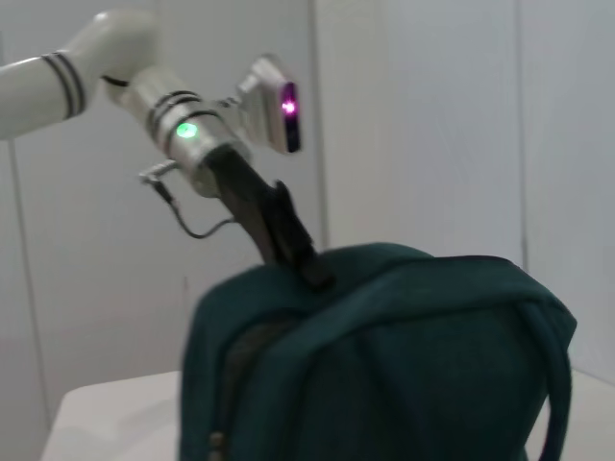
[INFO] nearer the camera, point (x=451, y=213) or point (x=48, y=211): point (x=451, y=213)
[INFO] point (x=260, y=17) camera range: 1.4 m
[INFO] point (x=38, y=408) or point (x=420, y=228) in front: point (x=420, y=228)
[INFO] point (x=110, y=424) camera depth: 0.6 m
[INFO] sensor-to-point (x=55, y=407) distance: 1.5 m
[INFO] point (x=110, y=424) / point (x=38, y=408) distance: 1.0 m
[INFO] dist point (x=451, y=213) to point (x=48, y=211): 1.0 m
